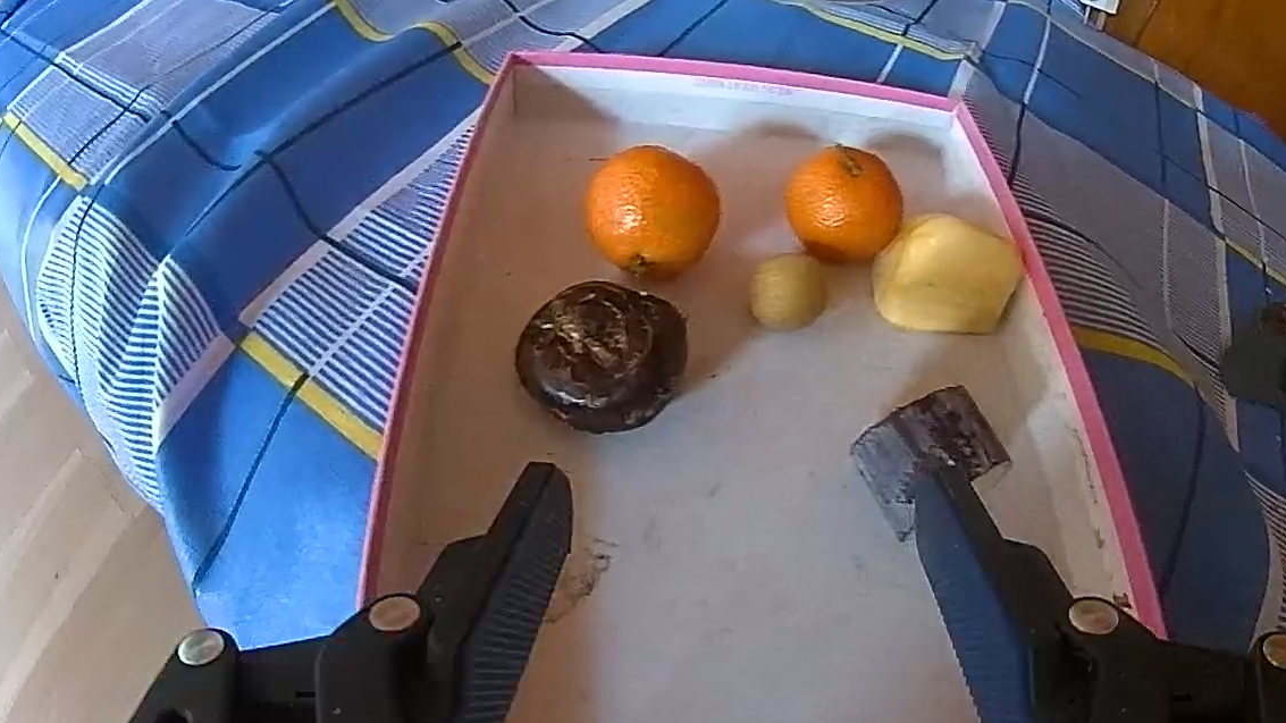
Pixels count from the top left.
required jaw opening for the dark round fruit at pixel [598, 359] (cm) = 4.3
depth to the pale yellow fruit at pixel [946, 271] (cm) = 21.7
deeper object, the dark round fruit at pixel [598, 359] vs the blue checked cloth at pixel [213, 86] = blue checked cloth
